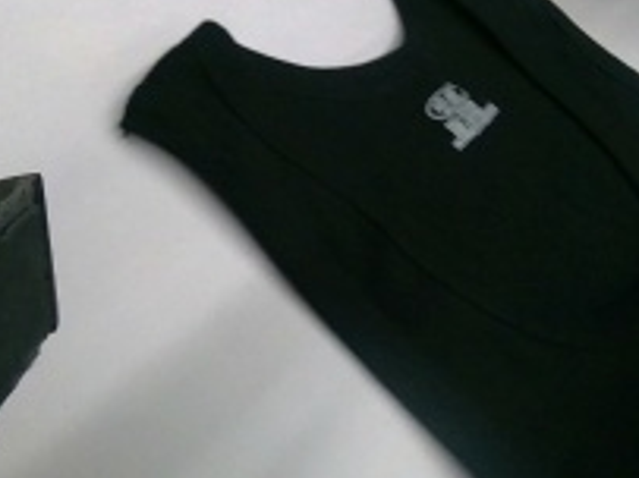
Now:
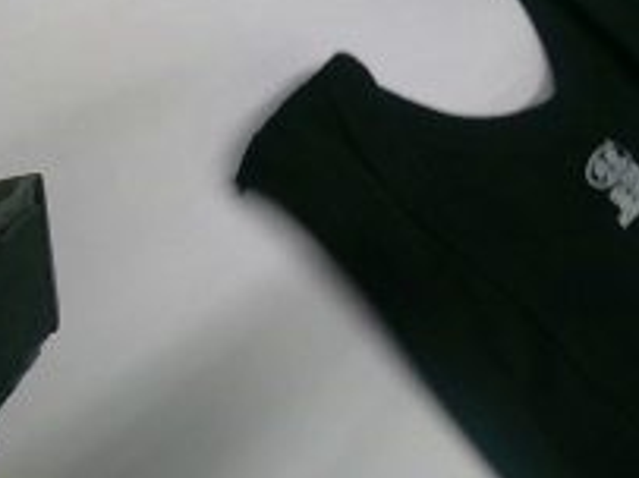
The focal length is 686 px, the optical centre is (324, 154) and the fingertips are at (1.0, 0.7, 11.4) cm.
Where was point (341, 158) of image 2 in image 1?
[208, 104]
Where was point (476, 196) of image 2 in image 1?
[326, 129]
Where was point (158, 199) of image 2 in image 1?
[56, 144]
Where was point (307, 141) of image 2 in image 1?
[179, 93]
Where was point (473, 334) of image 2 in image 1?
[321, 235]
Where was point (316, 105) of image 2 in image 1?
[186, 63]
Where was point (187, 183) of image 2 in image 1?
[80, 131]
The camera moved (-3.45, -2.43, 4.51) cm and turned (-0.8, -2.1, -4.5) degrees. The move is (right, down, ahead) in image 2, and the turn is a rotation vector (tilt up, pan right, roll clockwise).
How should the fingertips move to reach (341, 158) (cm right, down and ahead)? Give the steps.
Same point in image 1: (208, 104)
Lens distortion: small
Corrected for the turn = (208, 104) rotated by (0.8, 2.1, 4.5) degrees = (238, 87)
Parallax in x = 238 - 341 = -103 px
Pixels from centre = 238 - 324 = -86 px
Depth = (focal length * move right - pixels from centre * move ahead) / parallax = (686 * (-3.45) - (-86) * 4.51) / (-103) = (-2366.7 - (-387.86)) / (-103) = -1978.84 / (-103) = 19.2 cm
Right of the camera = (x - centre x) * depth / focal length = (341 - 324) * 19.2 / 686 = 0.5 cm
Down from the camera = (y - centre y) * depth / focal length = (158 - 154) * 19.2 / 686 = 0.1 cm
From the fingertips = (right, down, depth) - fingertips = (0.5, 0.1, 19.2) - (1.0, 0.7, 11.4) = (-0.5, -0.6, 7.8) cm
Between the fingers? no
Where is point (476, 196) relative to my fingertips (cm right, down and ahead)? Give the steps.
Same point in image 1: (326, 129)
Lens distortion: small
Corrected for the turn = (326, 129) rotated by (0.8, 2.1, 4.5) degrees = (353, 121)
Parallax in x = 353 - 476 = -123 px
Pixels from centre = 353 - 324 = 29 px
Depth = (focal length * move right - pixels from centre * move ahead) / parallax = (686 * (-3.45) - 29 * 4.51) / (-123) = (-2366.7 - 130.79) / (-123) = -2497.49 / (-123) = 20.3 cm
Right of the camera = (x - centre x) * depth / focal length = (476 - 324) * 20.3 / 686 = 4.5 cm
Down from the camera = (y - centre y) * depth / focal length = (196 - 154) * 20.3 / 686 = 1.2 cm
From the fingertips = (right, down, depth) - fingertips = (4.5, 1.2, 20.3) - (1.0, 0.7, 11.4) = (3.5, 0.5, 8.9) cm
Between the fingers? no
